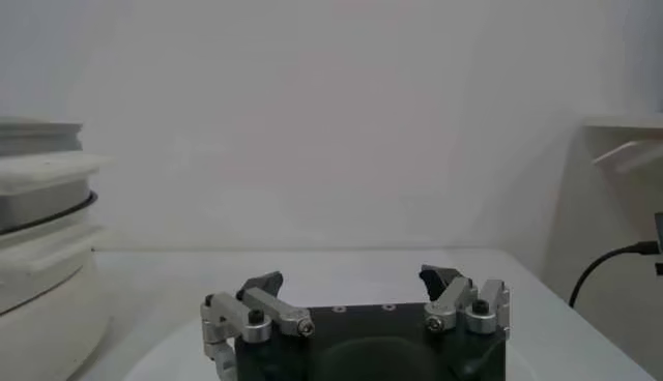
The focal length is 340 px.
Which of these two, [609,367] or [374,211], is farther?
[374,211]

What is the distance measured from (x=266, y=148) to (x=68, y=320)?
34.3cm

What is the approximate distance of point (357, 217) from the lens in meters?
0.58

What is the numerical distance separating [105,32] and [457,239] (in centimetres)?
65.3

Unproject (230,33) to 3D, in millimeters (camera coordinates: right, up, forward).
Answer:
(-157, 246, 511)

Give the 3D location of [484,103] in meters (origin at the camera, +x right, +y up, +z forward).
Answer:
(0.228, 0.143, 0.517)

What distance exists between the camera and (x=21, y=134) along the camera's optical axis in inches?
9.67

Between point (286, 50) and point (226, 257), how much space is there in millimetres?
346

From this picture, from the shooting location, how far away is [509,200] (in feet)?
1.82

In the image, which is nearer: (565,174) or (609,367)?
(609,367)

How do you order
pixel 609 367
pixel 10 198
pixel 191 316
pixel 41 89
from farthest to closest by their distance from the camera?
pixel 41 89 → pixel 191 316 → pixel 609 367 → pixel 10 198

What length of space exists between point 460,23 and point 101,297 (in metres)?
0.56

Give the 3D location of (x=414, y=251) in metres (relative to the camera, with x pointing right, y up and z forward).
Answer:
(0.137, -0.092, 0.581)

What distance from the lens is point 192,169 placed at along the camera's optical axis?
0.57 metres

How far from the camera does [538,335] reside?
343 mm

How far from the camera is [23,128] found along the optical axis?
247 millimetres

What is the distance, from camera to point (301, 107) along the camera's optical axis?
53.4 cm

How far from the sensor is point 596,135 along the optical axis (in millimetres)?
499

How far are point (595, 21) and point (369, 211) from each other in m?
0.43

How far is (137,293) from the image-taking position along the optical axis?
456mm

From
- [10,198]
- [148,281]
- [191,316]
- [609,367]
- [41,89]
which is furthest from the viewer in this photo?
[41,89]

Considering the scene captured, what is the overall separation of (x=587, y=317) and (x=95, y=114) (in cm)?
87.4

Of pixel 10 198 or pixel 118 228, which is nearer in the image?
pixel 10 198
